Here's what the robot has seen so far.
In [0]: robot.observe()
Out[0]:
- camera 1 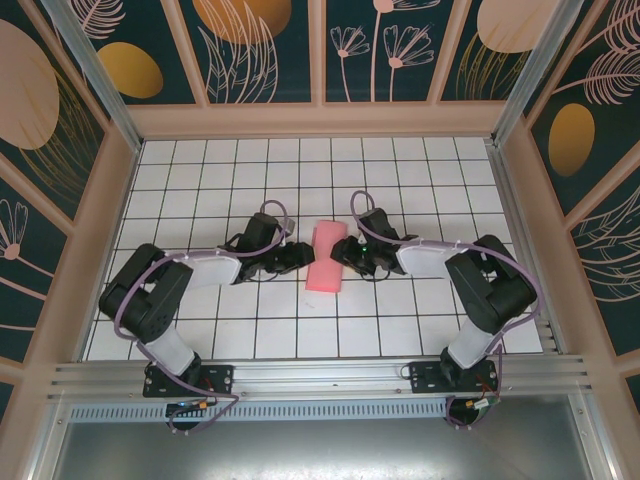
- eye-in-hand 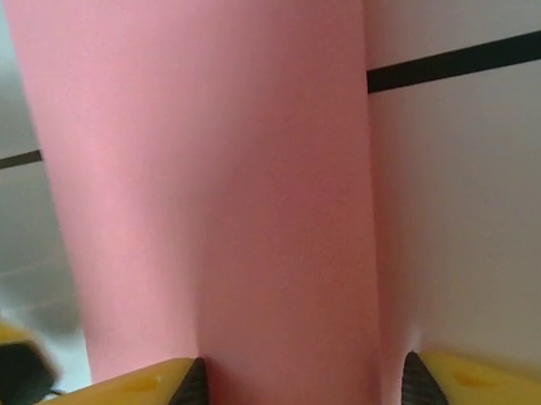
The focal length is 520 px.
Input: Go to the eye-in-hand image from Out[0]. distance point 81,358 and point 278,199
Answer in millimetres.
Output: 143 mm.
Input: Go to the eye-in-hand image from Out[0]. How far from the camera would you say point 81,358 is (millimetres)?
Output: 199 mm.
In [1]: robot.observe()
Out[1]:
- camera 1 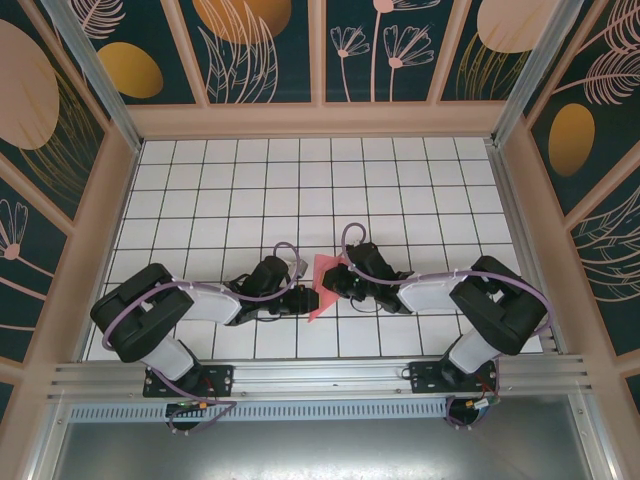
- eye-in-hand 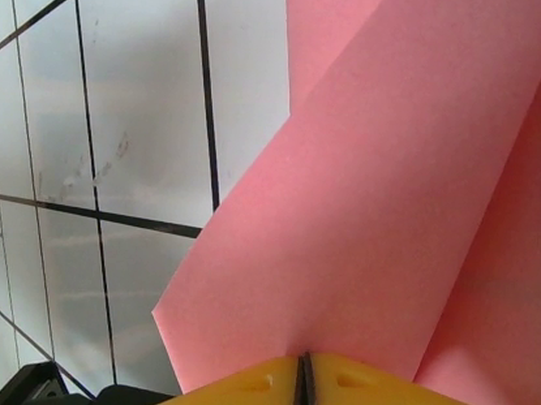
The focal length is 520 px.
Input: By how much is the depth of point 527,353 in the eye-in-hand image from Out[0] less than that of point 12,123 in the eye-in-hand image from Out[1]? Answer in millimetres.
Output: 252 mm.
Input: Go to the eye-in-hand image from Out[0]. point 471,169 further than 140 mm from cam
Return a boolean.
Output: False
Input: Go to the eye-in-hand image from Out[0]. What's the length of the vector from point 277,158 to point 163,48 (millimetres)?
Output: 30 mm.
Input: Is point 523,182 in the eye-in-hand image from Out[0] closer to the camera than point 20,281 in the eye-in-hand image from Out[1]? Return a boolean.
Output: True
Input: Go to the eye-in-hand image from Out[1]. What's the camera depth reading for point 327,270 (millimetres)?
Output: 95 mm.
